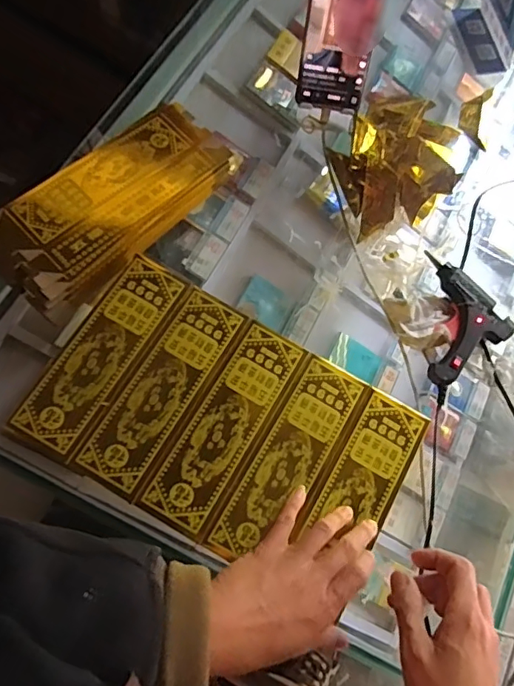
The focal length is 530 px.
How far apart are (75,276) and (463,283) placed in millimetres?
389

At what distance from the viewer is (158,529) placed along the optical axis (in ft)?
1.807

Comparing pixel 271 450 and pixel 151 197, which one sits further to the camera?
pixel 151 197

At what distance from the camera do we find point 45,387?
1.561ft

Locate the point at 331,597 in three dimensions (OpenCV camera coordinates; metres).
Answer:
(0.055, 0.187, 0.388)

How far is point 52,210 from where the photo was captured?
21.09 inches

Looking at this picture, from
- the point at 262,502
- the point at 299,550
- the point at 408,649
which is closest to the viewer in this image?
the point at 408,649

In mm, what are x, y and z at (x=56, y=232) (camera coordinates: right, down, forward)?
(-194, -108, 530)

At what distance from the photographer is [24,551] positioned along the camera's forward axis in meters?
0.319

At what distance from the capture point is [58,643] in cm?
29.5

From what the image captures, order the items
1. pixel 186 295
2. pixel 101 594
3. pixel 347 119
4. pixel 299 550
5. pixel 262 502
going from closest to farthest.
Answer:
pixel 101 594 < pixel 299 550 < pixel 262 502 < pixel 186 295 < pixel 347 119

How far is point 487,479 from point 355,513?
13.74 inches

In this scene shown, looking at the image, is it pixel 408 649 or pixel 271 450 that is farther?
pixel 271 450

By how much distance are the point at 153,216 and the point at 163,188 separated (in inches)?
1.24

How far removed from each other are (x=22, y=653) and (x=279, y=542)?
193 mm

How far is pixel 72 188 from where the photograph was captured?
54.5 centimetres

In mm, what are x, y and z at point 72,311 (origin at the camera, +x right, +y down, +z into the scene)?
(-179, -31, 530)

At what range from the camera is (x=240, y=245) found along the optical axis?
65.2 cm

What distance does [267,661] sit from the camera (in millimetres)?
368

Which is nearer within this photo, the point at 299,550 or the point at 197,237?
the point at 299,550

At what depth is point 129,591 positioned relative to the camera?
1.073ft

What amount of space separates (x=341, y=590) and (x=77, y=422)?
10.14 inches

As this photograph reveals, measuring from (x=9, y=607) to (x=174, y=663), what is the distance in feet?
0.337
